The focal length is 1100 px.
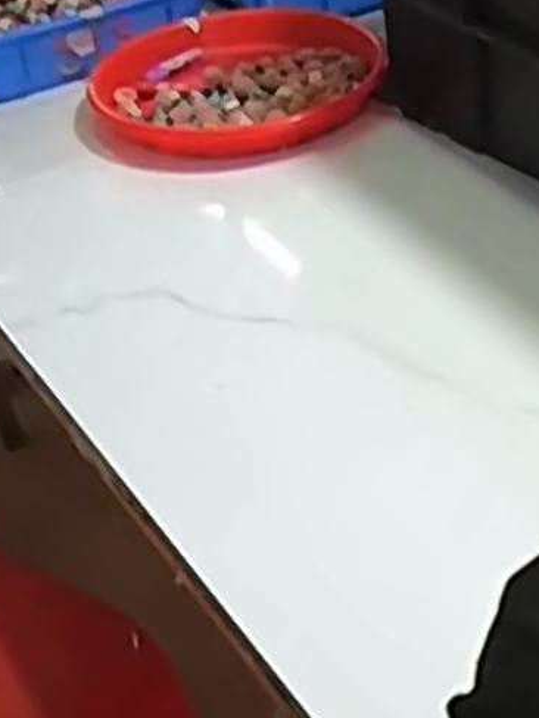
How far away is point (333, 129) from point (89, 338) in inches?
12.04

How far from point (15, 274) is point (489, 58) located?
37.6cm

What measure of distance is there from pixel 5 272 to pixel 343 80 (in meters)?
0.349

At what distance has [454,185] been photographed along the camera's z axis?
0.829 m

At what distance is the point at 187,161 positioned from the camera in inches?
35.60

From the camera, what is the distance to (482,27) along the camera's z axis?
2.516 feet

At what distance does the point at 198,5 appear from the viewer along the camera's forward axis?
108.7cm

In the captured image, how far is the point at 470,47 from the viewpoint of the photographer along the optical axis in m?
0.804

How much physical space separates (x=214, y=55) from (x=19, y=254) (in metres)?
0.315

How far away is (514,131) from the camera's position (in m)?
0.830

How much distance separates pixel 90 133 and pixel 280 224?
253 mm

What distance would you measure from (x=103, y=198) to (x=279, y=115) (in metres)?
0.165

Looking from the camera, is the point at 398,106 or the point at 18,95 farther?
the point at 18,95

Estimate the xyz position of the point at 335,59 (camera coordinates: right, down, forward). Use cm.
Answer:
(5.9, -26.8, 98.9)

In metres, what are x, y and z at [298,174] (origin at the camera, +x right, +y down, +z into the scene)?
(0.023, -0.145, 0.869)

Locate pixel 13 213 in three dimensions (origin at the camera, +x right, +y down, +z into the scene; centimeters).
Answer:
(-20.3, -11.6, 88.5)

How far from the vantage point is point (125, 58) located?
3.389ft

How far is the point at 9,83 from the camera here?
3.419 ft

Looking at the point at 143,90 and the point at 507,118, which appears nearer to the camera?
the point at 507,118

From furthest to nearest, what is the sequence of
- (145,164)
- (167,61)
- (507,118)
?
(167,61) > (145,164) > (507,118)

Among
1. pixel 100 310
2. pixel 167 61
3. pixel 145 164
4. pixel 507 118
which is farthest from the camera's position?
pixel 167 61

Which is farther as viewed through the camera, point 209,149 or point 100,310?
point 209,149

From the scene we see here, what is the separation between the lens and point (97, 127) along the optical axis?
0.969 metres
